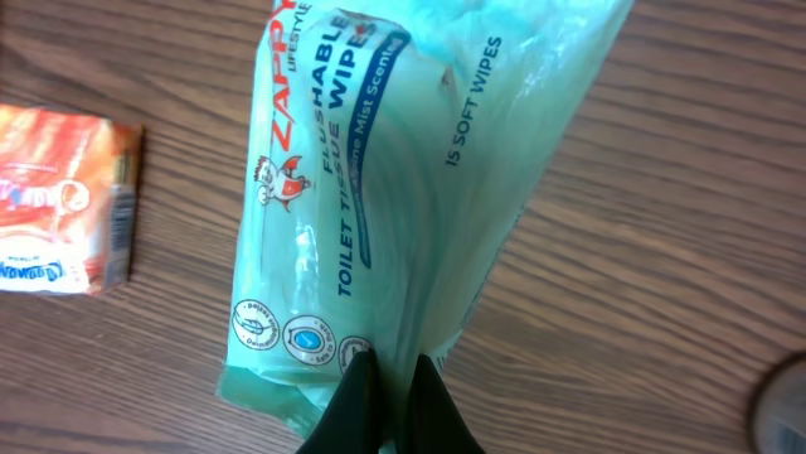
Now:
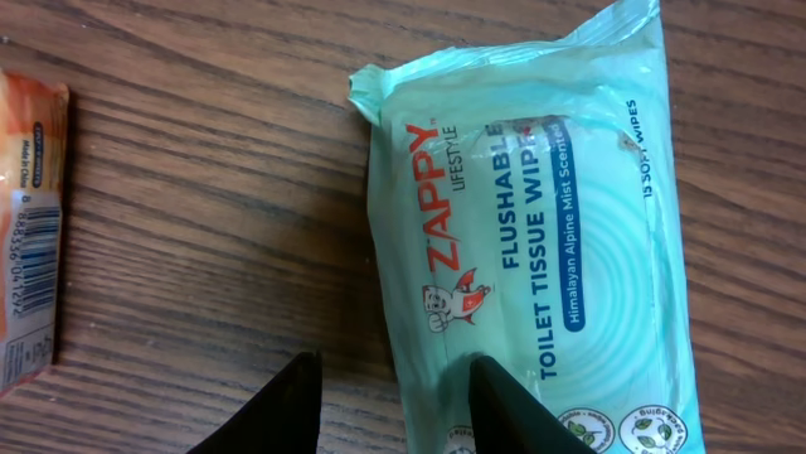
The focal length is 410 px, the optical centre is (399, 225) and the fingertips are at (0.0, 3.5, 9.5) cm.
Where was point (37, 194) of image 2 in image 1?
[123, 186]
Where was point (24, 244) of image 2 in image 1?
[116, 212]
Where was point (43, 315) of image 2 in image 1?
[124, 253]
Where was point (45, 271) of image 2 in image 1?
[126, 229]
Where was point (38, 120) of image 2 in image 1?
[126, 147]
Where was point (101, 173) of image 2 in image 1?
[156, 175]
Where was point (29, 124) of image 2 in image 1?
[122, 150]
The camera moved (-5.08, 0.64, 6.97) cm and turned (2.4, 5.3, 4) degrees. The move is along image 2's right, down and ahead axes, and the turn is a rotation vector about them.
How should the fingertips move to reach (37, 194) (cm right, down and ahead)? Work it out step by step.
Same point in image 1: (123, 186)
Lens distortion: small
With the camera's turn undone = (123, 186) rotated by (-2.4, -5.3, -4) degrees = (63, 223)
Shift in y = 223 − 194 = 29 px
Pixels from centre = 223 − 225 = -2 px
Depth = (focal length × move down − pixels from centre × move ahead) ÷ shift = (410 × 0.64 − (-2) × 6.97) ÷ 29 = (262.4 − (-13.94)) ÷ 29 = 276.34 ÷ 29 = 9.5 cm
Right of the camera = (x − centre x) × depth ÷ focal length = (37 − 399) × 9.5 ÷ 410 = -8.4 cm
Down from the camera = (y − centre y) × depth ÷ focal length = (194 − 225) × 9.5 ÷ 410 = -0.7 cm
From the fingertips = (right, down, depth) − fingertips = (-8.4, -0.7, 9.5) − (0.0, 3.5, 9.5) = (-8.4, -4.2, 0.0) cm
Between the fingers? no
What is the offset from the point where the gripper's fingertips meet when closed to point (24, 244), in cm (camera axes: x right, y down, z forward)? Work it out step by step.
Same point in image 1: (116, 212)
Lens distortion: small
With the camera's turn undone = (116, 212) rotated by (-2.4, -5.3, -4) degrees = (56, 251)
Shift in x = 56 − 24 = 32 px
Pixels from centre = 56 − 399 = -343 px
Depth = (focal length × move right − pixels from centre × move ahead) ÷ shift = (410 × (-5.08) − (-343) × 6.97) ÷ 32 = (-2082.8 − (-2390.71)) ÷ 32 = 307.91 ÷ 32 = 9.6 cm
Right of the camera = (x − centre x) × depth ÷ focal length = (24 − 399) × 9.6 ÷ 410 = -8.8 cm
Down from the camera = (y − centre y) × depth ÷ focal length = (244 − 225) × 9.6 ÷ 410 = 0.4 cm
From the fingertips = (right, down, depth) − fingertips = (-8.8, 0.4, 9.6) − (0.0, 3.5, 9.5) = (-8.8, -3.1, 0.1) cm
Between the fingers? no
